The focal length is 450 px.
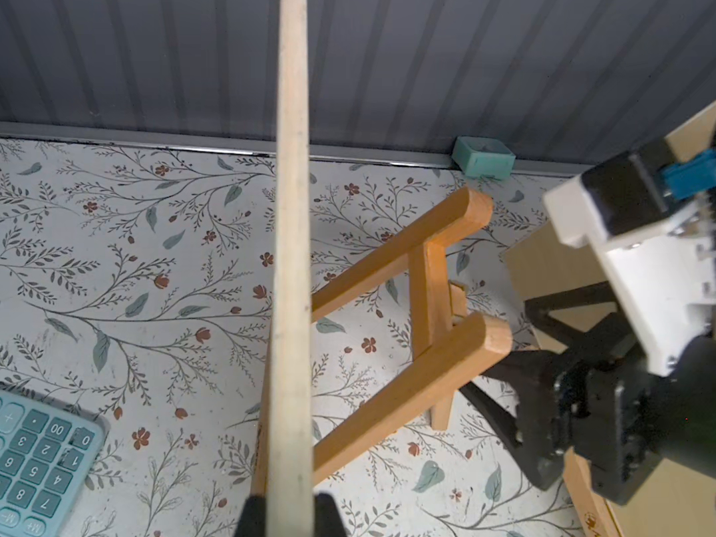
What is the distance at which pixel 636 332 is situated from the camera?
0.723 ft

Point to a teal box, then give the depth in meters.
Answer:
(482, 155), 0.591 meters

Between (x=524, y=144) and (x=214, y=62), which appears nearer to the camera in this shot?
(x=214, y=62)

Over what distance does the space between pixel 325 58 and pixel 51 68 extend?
320 millimetres

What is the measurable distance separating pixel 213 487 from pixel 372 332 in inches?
8.20

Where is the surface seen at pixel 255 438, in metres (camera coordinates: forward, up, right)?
(0.401, -0.145, -0.096)

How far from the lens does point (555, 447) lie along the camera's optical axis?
23.2cm

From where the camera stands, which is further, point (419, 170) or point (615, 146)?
point (615, 146)

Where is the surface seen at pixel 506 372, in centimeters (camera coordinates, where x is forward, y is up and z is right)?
(24.6, -5.0, 7.3)

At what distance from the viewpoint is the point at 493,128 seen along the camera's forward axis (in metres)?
0.62

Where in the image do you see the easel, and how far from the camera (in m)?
[425, 386], 0.225 m

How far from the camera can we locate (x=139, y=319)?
1.396ft

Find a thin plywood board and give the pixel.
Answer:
(290, 176)

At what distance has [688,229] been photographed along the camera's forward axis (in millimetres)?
223

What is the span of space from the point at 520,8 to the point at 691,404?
41.0cm

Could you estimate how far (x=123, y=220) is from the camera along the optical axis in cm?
47.2

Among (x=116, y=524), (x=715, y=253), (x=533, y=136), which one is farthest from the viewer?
(x=533, y=136)

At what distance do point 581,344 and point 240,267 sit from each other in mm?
340

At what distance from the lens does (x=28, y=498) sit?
0.32m

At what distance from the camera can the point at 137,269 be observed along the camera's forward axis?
450 mm
